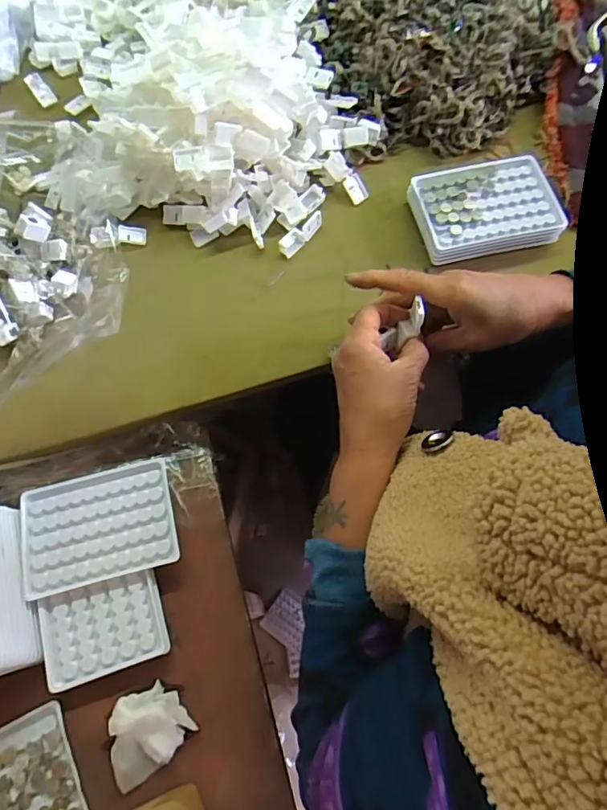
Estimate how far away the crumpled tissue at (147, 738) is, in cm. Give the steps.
Edge pixels: (113, 774), (197, 725)
Physical size ≈ 7.3 cm
Apparent size = √((197 - 113)² + (774 - 725)²) = 97 px
Focal length ≈ 510 px
Depth = focal length × physical size / apparent size = 510 × 7.3 / 97 = 38.4 cm
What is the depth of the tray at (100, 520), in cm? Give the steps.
Edge pixels: (20, 549), (172, 508)
Physical size ≈ 13.7 cm
Apparent size = √((172 - 20)² + (549 - 508)²) = 157 px
Depth = focal length × physical size / apparent size = 510 × 13.7 / 157 = 44.5 cm
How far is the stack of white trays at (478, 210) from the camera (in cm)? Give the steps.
Edge pixels: (415, 224), (557, 196)
Physical size ≈ 14.5 cm
Apparent size = √((557 - 415)² + (224 - 196)²) = 145 px
Depth = focal length × physical size / apparent size = 510 × 14.5 / 145 = 51.0 cm
